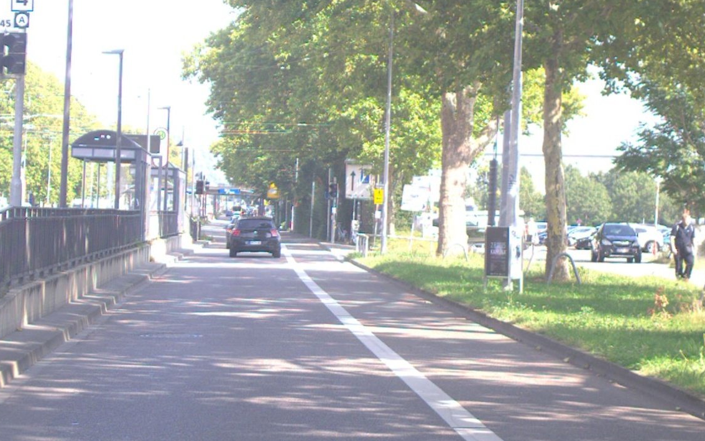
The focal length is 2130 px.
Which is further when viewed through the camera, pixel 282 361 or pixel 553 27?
pixel 553 27

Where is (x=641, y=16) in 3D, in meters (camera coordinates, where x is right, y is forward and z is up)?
(5.61, 41.66, 3.93)

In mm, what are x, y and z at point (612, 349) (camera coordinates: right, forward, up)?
(2582, 21328, -1275)

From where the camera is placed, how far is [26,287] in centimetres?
2369

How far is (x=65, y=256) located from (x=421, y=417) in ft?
49.0

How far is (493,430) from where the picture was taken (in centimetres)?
1432

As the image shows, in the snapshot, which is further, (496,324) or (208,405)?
(496,324)

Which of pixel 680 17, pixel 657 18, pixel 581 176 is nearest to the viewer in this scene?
pixel 680 17

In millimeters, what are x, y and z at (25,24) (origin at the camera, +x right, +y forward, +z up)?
(-4243, 27489, 2520)

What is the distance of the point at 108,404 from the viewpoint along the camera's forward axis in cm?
1585

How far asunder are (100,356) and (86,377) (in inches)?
101

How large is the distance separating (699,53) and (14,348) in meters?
31.4

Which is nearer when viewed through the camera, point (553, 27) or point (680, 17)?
point (680, 17)

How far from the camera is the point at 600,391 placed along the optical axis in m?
17.7

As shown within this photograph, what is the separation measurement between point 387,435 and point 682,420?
2.66 m

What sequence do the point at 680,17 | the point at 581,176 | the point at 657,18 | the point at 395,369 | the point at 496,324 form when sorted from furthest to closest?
the point at 657,18
the point at 581,176
the point at 680,17
the point at 496,324
the point at 395,369

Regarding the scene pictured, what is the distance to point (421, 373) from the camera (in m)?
19.1

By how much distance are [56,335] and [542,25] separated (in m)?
20.0

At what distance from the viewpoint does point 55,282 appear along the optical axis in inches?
1037

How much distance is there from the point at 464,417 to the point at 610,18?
2638cm

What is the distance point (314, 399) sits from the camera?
1643 centimetres

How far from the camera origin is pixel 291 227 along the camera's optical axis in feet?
238

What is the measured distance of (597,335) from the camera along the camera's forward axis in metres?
22.8
